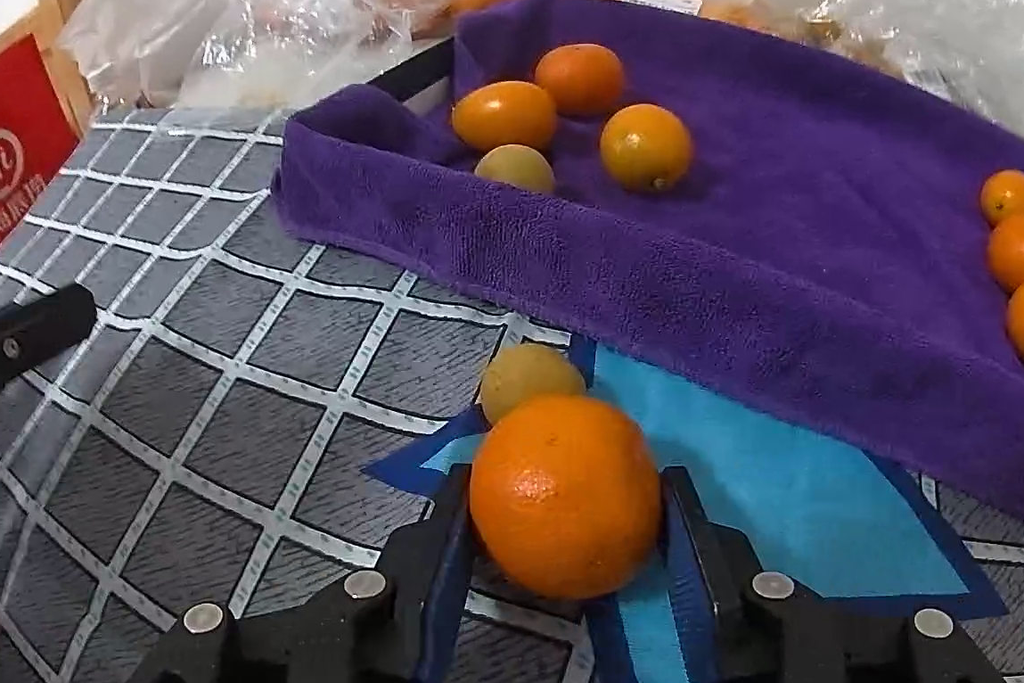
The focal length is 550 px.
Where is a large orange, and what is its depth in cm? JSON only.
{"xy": [565, 497], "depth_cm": 9.2}
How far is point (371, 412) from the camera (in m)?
0.14
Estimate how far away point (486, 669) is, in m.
0.10
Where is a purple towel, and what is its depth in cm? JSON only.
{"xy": [780, 234], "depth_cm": 18.4}
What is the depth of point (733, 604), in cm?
7.3
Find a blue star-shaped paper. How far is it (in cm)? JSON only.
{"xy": [755, 501], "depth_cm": 12.6}
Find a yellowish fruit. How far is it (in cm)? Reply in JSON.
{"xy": [530, 378], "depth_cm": 12.7}
